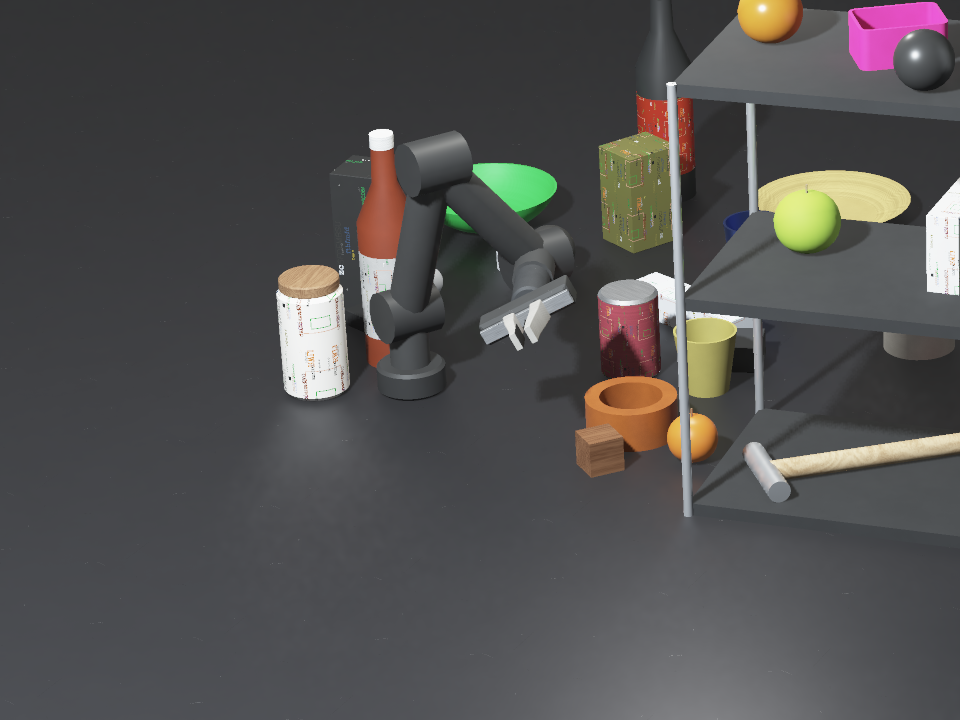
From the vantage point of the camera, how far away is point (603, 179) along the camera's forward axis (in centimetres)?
539.0

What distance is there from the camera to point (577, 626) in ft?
14.56

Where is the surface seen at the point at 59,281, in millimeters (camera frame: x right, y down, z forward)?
(-557, -104, 5404)

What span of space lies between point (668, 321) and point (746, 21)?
710 millimetres

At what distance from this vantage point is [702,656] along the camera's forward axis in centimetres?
436.1

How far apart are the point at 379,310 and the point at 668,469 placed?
437mm

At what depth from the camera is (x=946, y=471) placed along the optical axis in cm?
470.2

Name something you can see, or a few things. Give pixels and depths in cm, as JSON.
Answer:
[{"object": "jar", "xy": [312, 333], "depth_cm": 496.9}, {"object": "block", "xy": [599, 450], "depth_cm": 476.4}]

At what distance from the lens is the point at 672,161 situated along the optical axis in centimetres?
448.7

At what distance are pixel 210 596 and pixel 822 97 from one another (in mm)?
879

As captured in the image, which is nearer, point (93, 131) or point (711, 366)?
point (711, 366)

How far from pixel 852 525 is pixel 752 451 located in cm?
18.2

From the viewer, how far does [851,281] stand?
4.58 meters

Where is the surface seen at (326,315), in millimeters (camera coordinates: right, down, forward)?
(-187, -54, 4965)

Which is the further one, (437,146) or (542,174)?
(542,174)

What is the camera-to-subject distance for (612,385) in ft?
16.05

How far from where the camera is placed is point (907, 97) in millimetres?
4376

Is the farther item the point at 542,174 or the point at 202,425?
the point at 542,174
